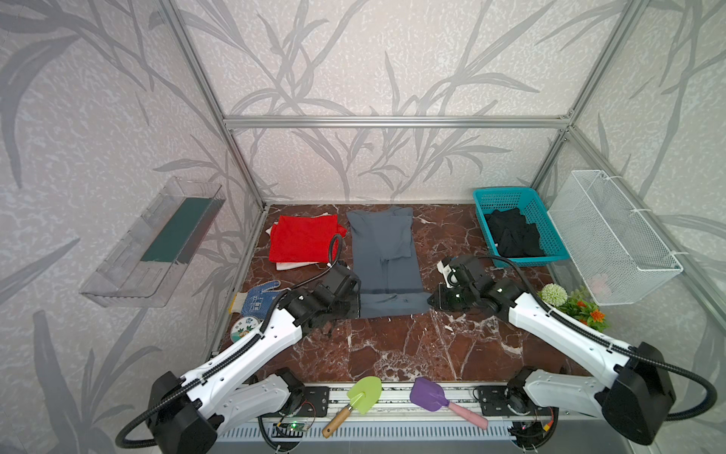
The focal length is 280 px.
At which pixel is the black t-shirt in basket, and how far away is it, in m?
(511, 232), 1.067 m
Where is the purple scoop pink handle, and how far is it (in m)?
(429, 394), 0.746 m
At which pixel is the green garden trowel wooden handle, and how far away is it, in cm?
(365, 392), 76.2 cm
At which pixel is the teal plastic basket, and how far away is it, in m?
(534, 209), 1.115 m
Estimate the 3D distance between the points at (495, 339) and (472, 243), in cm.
37.6
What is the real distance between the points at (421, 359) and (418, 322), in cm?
11.1
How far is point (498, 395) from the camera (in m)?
0.756
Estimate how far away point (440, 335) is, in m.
0.872
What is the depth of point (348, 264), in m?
1.021
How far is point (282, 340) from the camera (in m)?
0.482
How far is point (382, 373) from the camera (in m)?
0.800
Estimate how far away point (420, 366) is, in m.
0.814
